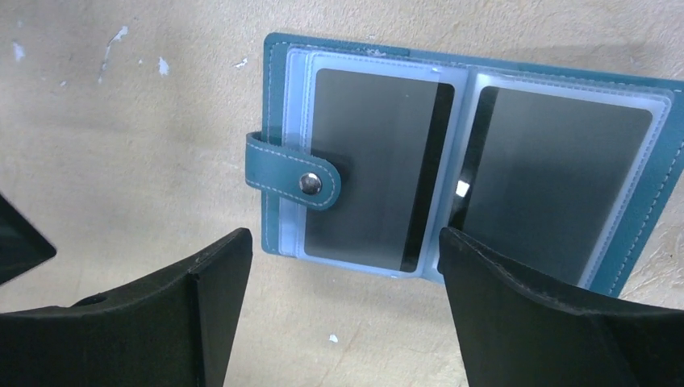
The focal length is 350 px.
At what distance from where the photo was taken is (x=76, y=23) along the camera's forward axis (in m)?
0.152

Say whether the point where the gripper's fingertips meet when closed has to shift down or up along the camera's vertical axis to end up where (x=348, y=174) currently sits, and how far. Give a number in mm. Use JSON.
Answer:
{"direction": "up", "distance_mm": 26}

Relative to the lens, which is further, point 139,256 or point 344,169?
point 139,256

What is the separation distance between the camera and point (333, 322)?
0.648 feet

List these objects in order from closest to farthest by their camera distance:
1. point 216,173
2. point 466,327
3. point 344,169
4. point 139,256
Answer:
point 466,327 → point 344,169 → point 216,173 → point 139,256

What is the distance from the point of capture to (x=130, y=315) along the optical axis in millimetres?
67

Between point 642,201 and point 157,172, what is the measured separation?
20.9cm

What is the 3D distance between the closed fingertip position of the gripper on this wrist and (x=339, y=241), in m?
0.012

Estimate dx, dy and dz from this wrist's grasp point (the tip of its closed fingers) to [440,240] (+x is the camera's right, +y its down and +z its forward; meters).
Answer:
(0.041, 0.003, 0.002)

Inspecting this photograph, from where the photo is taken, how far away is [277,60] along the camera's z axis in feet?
0.450

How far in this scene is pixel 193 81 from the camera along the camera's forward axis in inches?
6.09

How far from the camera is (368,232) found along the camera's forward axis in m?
0.156

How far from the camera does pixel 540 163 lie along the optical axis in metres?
0.129

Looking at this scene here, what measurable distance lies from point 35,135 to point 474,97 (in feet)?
0.691

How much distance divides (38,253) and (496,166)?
163 millimetres

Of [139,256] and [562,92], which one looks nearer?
[562,92]

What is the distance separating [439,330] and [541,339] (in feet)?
0.412

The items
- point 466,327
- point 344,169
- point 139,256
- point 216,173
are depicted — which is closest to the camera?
point 466,327

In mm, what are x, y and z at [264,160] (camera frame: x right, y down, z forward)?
(-35, -16, 146)

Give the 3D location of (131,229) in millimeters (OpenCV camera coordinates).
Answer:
(-119, 16, 190)

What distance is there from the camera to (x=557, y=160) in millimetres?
127

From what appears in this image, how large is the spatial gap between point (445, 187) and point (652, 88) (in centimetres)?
7.4

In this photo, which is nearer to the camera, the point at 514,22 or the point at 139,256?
the point at 514,22

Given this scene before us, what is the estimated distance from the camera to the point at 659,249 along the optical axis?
0.512ft

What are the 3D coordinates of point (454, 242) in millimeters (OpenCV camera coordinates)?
(39, 16, 130)

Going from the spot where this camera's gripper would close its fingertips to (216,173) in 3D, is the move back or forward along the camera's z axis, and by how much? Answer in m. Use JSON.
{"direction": "forward", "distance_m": 0.021}

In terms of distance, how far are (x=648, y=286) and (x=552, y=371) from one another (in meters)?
0.139
